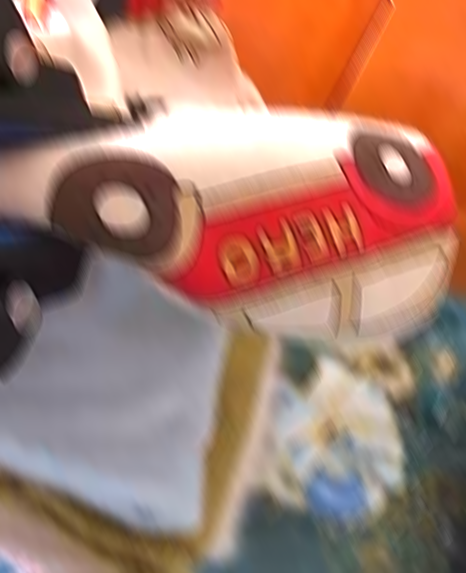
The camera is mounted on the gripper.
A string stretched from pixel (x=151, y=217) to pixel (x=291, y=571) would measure 395 millimetres.
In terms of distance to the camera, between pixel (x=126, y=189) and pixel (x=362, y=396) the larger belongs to pixel (x=362, y=396).
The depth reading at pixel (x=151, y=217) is 91 millimetres.
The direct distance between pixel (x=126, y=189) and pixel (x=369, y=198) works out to 45 millimetres.
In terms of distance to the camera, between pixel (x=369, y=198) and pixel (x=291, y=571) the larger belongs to pixel (x=291, y=571).
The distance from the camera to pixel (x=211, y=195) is 93 millimetres.
